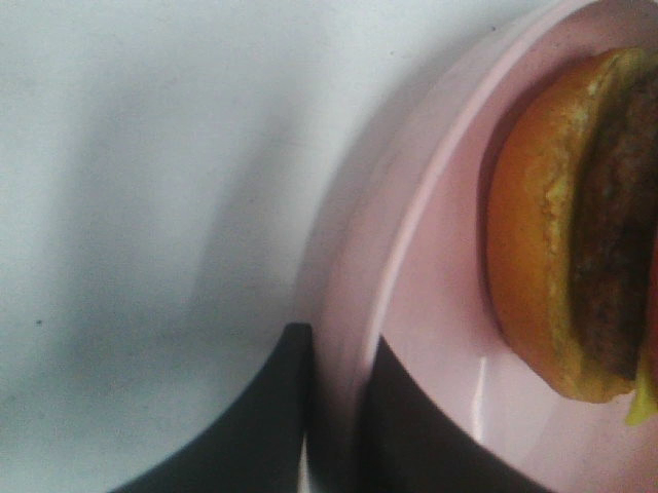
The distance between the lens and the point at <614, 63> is 5 inches.
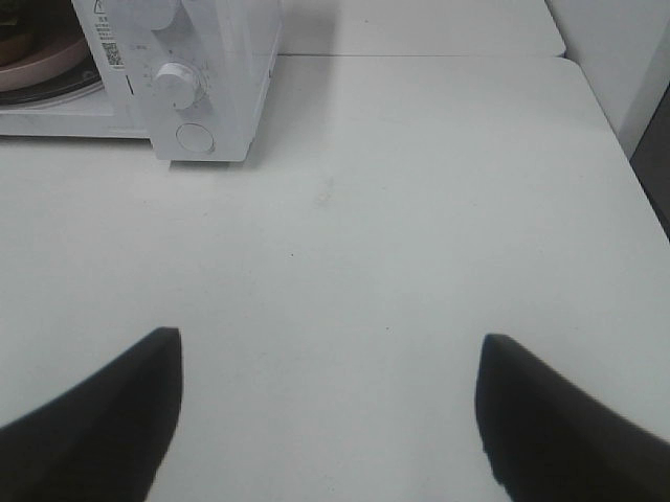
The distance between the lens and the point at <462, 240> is 19 inches.
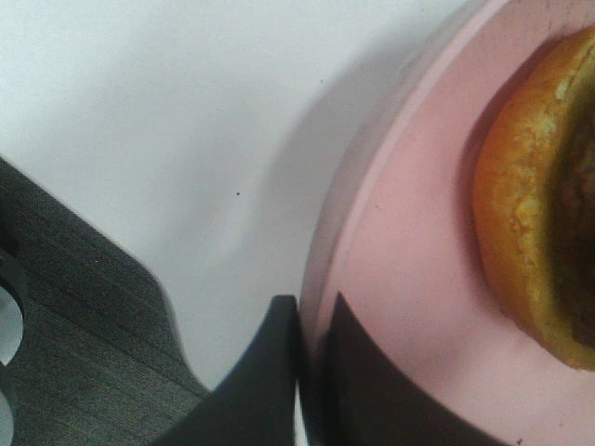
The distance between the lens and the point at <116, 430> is 32 inches.
